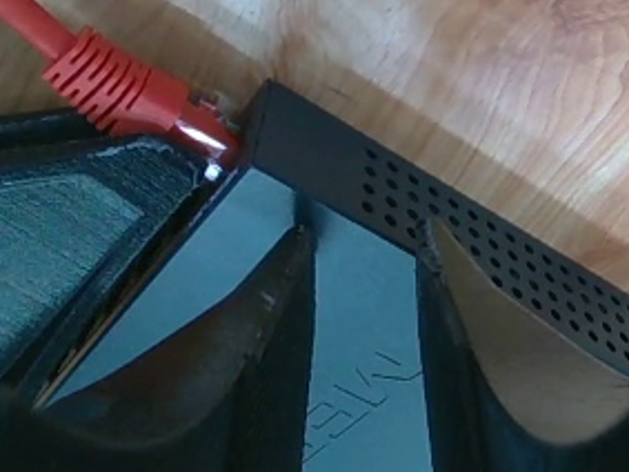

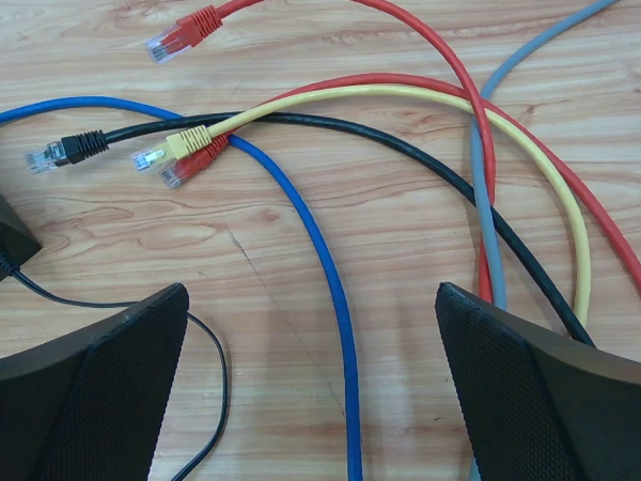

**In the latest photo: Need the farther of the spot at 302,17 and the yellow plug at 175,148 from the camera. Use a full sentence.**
Depth comparison of the spot at 302,17 and the yellow plug at 175,148: the farther is the spot at 302,17.

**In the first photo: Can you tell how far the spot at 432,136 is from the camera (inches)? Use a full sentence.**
From the lens, the spot at 432,136 is about 6.5 inches away.

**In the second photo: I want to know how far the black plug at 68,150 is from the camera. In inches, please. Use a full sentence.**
From where the picture was taken, the black plug at 68,150 is about 8.8 inches away.

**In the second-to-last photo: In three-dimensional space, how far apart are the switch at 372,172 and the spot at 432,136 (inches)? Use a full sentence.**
The estimated distance from the spot at 432,136 to the switch at 372,172 is 0.6 inches.

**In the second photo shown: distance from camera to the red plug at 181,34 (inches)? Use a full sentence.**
The red plug at 181,34 has a depth from the camera of 8.6 inches.

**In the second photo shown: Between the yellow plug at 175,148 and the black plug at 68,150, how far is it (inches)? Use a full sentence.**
Measured in 3D, the distance from the black plug at 68,150 to the yellow plug at 175,148 is 2.3 inches.

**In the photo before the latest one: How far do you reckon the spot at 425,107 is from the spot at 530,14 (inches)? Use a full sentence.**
In the real scene, the spot at 425,107 and the spot at 530,14 are separated by 1.1 inches, point to point.

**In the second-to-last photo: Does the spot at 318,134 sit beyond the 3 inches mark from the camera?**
yes

